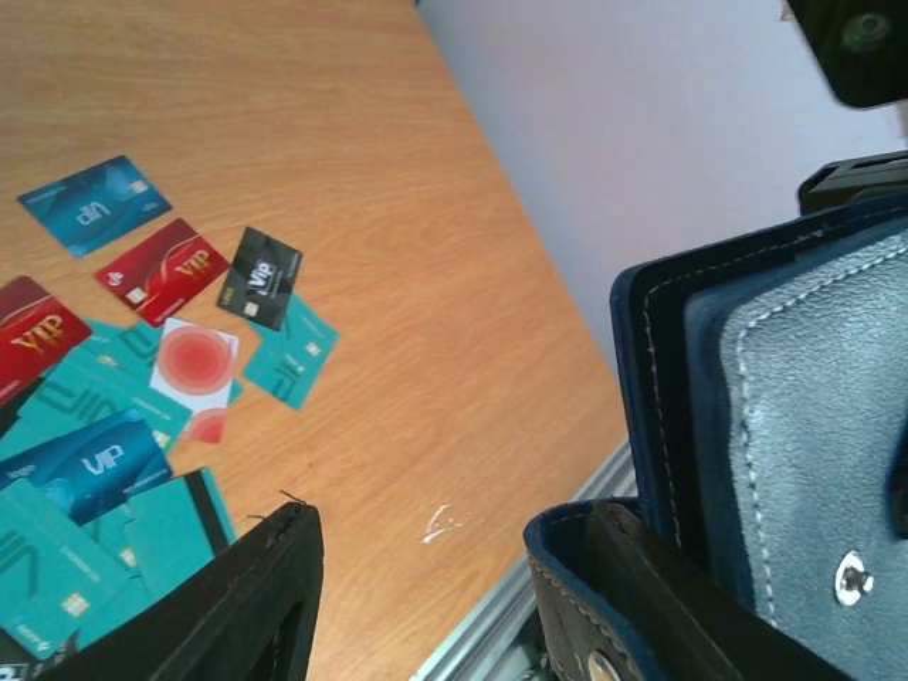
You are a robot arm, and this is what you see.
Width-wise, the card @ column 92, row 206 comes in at 55 mm.
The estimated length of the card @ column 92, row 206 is 80 mm.
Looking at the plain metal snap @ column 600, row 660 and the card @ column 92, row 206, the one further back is the card.
